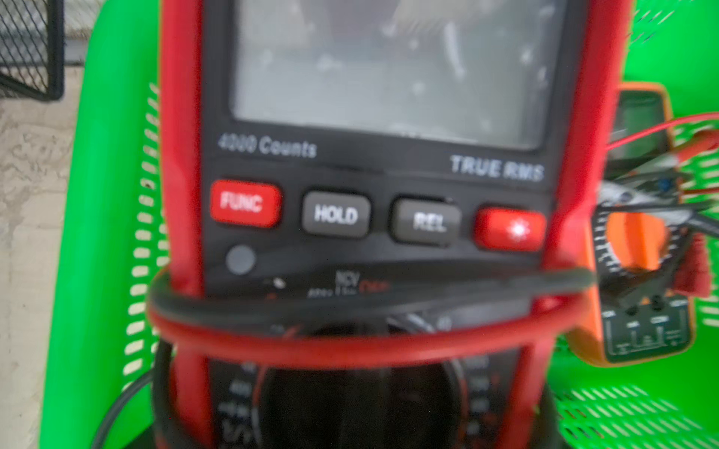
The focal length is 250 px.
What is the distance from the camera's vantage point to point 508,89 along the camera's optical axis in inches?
1.95

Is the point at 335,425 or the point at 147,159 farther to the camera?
the point at 147,159

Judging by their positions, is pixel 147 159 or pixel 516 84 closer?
pixel 516 84

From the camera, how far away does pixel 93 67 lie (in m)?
0.104

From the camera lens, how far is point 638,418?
15.5 centimetres

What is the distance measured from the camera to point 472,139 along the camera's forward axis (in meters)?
0.050

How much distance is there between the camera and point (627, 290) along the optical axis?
0.149 meters

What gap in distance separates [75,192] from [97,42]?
0.059m

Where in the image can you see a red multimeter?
(374, 217)

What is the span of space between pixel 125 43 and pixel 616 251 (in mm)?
280

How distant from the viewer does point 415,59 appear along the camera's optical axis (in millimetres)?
47

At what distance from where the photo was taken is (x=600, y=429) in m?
0.150

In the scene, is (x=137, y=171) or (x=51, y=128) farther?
(x=51, y=128)

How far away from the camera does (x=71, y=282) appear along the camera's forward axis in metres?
0.094

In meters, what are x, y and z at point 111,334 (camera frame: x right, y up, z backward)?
(-0.098, -0.045, -0.104)

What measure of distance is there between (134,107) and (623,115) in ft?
0.900

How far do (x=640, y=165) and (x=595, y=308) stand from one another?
0.275 ft

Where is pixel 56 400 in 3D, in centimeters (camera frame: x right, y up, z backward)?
(-10.2, -6.0, -8.8)
